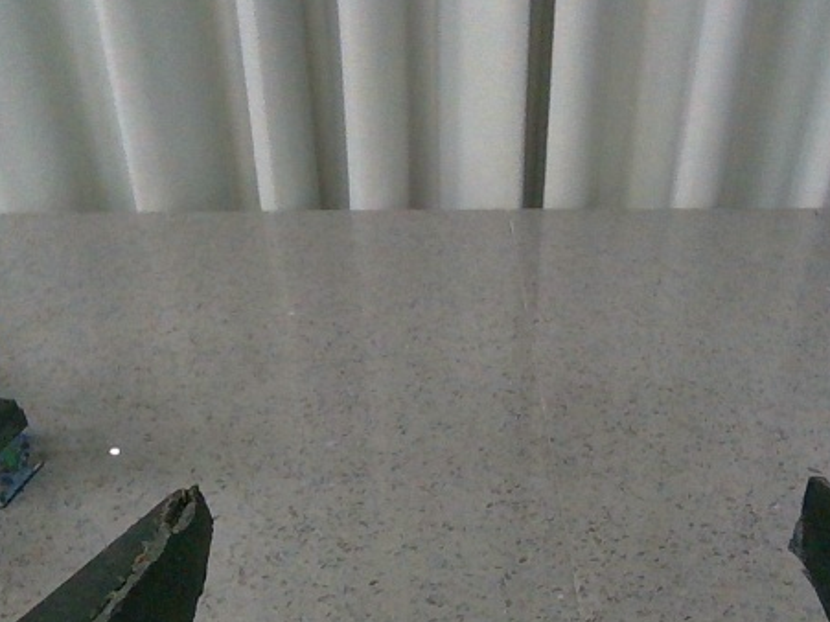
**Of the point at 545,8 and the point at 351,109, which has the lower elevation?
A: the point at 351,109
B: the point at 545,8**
A: the point at 351,109

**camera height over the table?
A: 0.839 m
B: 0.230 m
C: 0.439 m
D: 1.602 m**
B: 0.230 m

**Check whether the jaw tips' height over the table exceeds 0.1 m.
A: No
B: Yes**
B: Yes

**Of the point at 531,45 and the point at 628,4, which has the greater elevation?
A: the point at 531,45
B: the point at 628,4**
B: the point at 628,4

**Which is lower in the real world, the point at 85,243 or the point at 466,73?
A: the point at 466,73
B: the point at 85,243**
B: the point at 85,243

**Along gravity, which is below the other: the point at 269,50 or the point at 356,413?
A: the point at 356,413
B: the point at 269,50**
A: the point at 356,413

